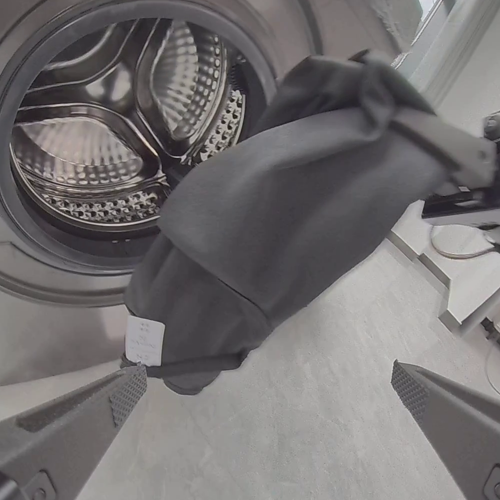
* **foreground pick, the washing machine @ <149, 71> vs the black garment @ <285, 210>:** black garment
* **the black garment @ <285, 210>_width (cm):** 8.9
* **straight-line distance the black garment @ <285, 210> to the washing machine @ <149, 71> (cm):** 46.9
